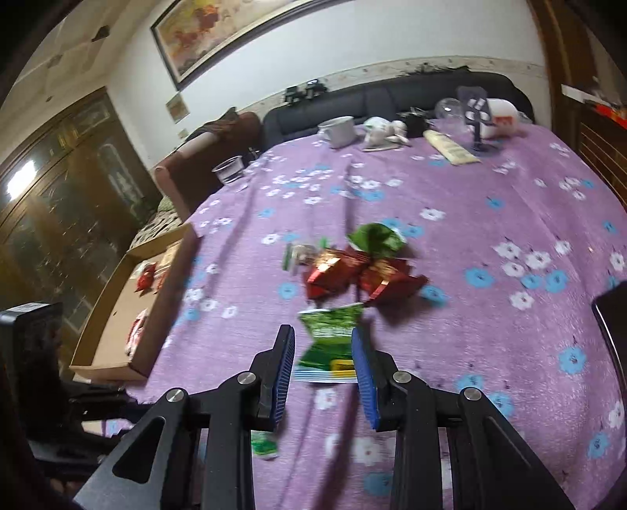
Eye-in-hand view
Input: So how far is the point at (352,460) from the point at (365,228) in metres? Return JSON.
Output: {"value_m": 0.196}
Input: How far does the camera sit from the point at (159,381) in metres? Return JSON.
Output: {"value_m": 0.196}
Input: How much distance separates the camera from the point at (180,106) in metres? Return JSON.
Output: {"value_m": 1.823}
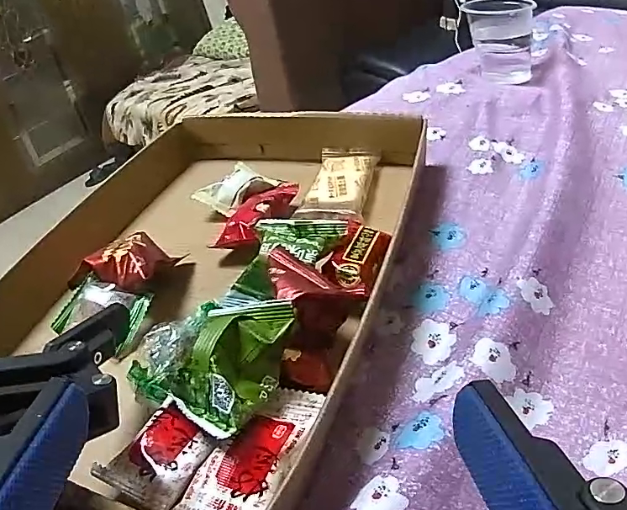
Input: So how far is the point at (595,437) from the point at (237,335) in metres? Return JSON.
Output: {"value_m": 0.145}
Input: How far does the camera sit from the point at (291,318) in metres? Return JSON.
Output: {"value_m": 0.204}
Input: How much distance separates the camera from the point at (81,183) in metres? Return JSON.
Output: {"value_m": 2.792}
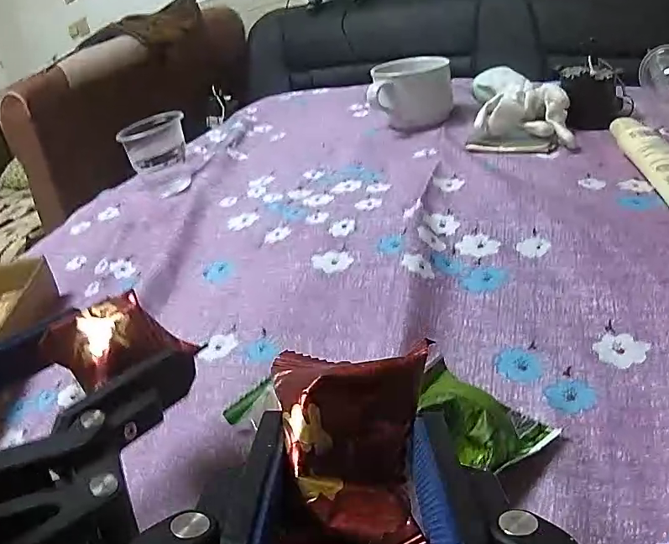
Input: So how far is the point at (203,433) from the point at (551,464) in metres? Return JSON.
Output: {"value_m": 0.158}
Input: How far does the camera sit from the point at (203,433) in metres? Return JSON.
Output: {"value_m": 0.234}
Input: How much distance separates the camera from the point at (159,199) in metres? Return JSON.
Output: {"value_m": 0.512}
